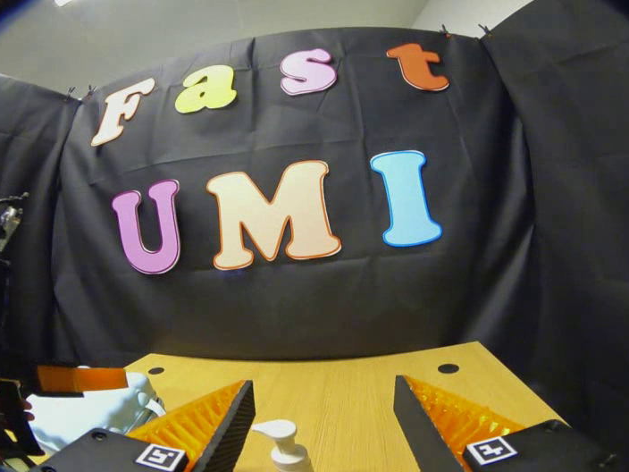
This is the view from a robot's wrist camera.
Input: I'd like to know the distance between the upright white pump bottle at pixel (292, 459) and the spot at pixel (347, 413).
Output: 31.7 cm
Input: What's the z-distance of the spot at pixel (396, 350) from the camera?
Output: 77.9 cm
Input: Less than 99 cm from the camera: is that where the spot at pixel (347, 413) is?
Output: Yes
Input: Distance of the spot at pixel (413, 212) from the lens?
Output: 79.8 cm
